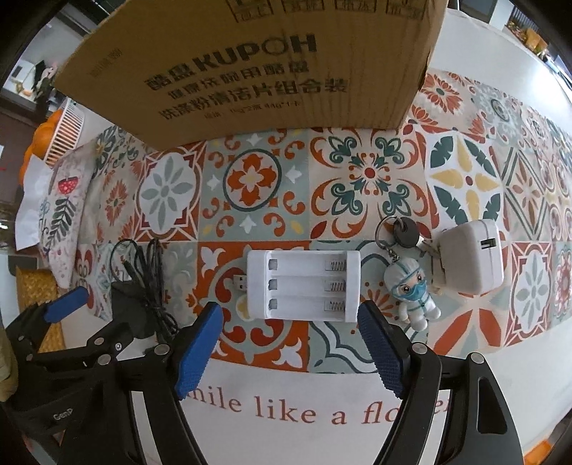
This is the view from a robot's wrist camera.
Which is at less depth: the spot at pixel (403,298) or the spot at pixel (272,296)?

spot at pixel (403,298)

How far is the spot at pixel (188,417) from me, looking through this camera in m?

0.166

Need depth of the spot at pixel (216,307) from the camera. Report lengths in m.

0.106

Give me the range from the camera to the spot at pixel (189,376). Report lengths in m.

0.068

